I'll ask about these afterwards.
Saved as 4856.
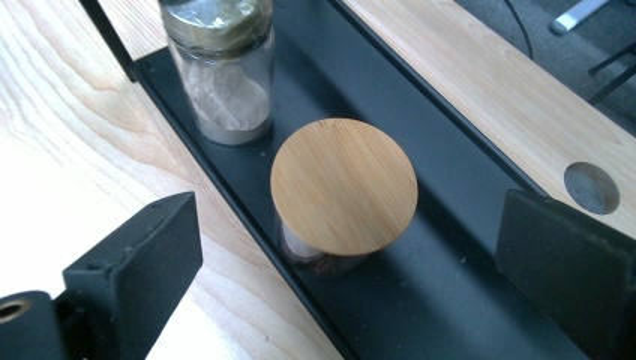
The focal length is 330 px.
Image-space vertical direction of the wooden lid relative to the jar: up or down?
down

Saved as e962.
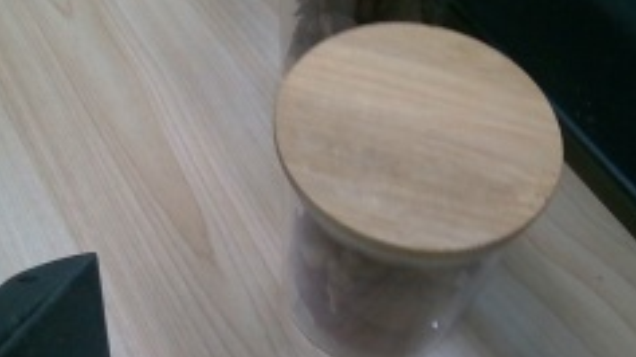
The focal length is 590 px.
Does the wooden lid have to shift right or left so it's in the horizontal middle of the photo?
left

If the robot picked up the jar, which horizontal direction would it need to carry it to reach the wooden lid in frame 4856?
right

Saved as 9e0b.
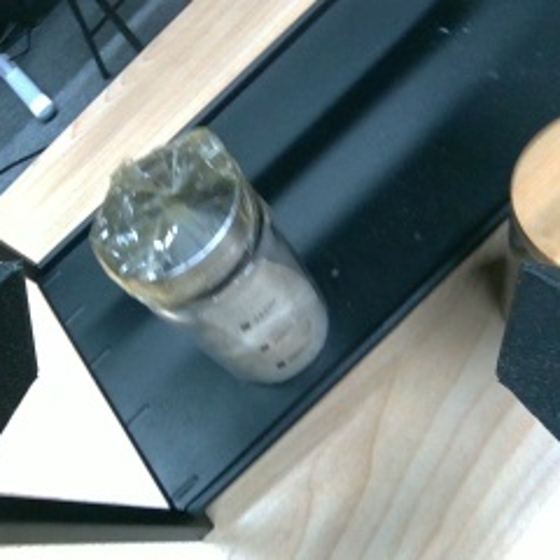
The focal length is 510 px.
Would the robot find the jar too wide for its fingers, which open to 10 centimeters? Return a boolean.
False

